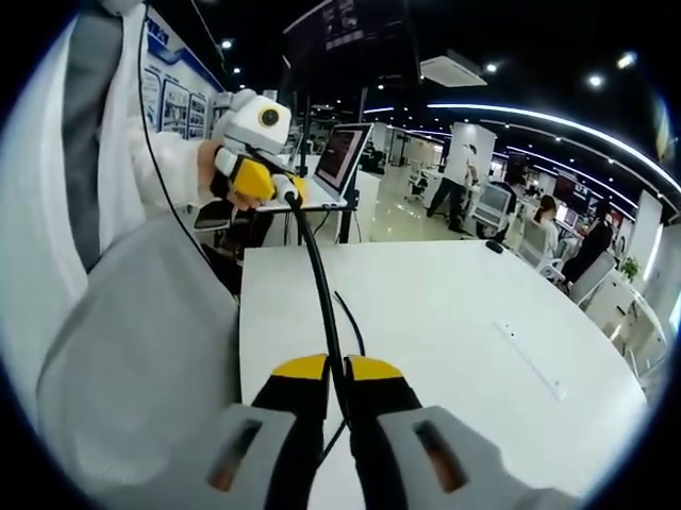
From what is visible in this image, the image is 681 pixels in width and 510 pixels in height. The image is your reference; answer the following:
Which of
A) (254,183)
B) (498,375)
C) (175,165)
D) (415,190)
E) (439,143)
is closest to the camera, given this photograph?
(254,183)

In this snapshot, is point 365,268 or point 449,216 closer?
point 365,268

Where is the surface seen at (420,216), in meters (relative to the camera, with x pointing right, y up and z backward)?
(1.412, 0.696, -3.727)

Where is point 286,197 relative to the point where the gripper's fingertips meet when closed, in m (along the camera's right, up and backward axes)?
(-0.046, 0.108, -0.042)

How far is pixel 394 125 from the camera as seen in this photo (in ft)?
16.650

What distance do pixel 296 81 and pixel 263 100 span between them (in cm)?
72.6

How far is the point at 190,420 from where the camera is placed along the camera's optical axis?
0.169m

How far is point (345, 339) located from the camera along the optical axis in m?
0.393

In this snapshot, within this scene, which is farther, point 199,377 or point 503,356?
point 503,356

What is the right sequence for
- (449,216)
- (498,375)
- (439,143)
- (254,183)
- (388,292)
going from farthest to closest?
(439,143) > (449,216) > (388,292) > (498,375) > (254,183)

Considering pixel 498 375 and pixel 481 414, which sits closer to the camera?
pixel 481 414

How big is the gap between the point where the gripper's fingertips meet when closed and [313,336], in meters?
0.283

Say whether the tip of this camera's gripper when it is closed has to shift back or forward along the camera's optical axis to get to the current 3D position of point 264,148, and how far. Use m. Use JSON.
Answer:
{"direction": "forward", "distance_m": 0.118}

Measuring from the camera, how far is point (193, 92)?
2.018 metres

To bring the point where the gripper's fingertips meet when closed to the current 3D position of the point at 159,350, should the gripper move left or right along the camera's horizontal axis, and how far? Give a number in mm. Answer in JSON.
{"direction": "left", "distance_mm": 219}

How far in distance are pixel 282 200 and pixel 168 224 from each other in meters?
0.241

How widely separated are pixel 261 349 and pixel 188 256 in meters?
0.199

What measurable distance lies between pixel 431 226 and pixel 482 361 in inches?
129.24

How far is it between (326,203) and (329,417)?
20.14 inches

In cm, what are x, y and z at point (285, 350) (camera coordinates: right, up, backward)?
(-9.4, -16.3, -35.3)

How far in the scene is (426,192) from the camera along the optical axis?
3942 millimetres

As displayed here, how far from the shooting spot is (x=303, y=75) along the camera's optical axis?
648 millimetres

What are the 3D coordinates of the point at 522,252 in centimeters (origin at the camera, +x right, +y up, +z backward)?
(192.7, 3.5, -178.9)

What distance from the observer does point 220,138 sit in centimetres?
21.6

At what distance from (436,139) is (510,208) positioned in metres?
3.662

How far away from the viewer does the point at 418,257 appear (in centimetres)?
71.3

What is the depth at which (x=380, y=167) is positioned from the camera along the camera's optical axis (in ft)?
17.796
